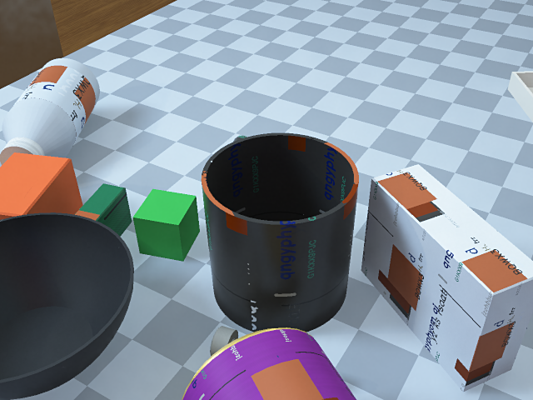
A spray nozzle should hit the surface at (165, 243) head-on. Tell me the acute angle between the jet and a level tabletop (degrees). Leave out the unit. 0
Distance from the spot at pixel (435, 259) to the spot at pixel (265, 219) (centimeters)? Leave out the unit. 13.4
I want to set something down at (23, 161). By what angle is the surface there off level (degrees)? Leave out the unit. 0
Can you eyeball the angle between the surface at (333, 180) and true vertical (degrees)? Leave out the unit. 0
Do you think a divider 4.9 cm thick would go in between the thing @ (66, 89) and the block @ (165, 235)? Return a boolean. True
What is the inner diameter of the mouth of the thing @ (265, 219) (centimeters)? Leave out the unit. 8.4
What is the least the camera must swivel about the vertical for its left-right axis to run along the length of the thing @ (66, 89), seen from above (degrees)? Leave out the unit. 87
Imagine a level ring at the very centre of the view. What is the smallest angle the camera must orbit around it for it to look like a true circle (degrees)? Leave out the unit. 52
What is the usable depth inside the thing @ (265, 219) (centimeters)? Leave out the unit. 8.2
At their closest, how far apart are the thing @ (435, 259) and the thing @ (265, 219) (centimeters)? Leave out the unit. 1.1
